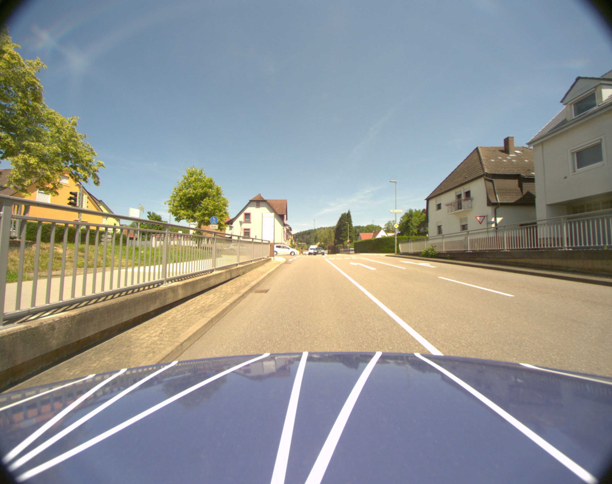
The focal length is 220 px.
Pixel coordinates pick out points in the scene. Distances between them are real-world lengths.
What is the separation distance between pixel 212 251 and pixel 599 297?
10.7 meters

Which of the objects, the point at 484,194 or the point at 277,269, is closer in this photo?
the point at 277,269

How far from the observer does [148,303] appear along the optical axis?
3818mm

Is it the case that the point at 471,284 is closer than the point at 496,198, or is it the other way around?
the point at 471,284

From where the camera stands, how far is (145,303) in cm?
377

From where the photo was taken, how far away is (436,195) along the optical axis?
2509 centimetres

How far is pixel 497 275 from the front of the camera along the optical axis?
921 cm

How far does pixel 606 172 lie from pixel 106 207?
69733 mm

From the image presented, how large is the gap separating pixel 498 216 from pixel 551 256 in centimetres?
1184

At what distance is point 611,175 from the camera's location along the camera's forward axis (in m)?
11.3

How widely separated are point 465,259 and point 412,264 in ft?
10.0

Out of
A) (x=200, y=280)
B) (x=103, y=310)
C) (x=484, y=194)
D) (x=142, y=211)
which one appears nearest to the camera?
(x=103, y=310)

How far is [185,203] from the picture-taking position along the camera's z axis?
20321 millimetres

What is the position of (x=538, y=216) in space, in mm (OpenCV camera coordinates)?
(15665, -1694, 14730)

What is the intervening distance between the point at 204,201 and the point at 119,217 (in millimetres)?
45550

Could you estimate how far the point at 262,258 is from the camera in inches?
563

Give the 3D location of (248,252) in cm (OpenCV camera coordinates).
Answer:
(-291, 56, 1101)

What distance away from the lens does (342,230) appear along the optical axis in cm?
7324

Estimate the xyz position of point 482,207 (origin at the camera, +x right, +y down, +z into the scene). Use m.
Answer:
(15.54, -2.99, 19.21)

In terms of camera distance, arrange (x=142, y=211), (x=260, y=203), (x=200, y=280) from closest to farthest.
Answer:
(x=200, y=280) < (x=142, y=211) < (x=260, y=203)

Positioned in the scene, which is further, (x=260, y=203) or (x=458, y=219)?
(x=260, y=203)

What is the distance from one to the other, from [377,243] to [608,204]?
1058 inches

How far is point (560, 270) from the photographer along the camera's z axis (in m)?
8.40
